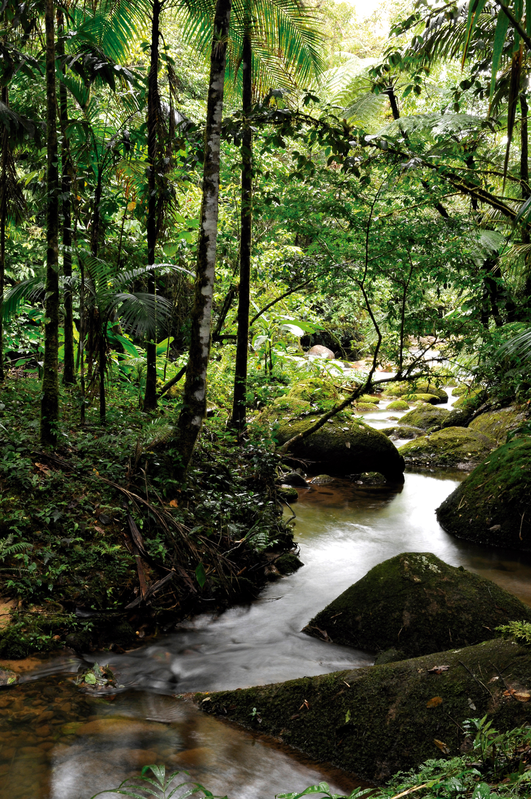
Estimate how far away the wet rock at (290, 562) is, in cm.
686.3
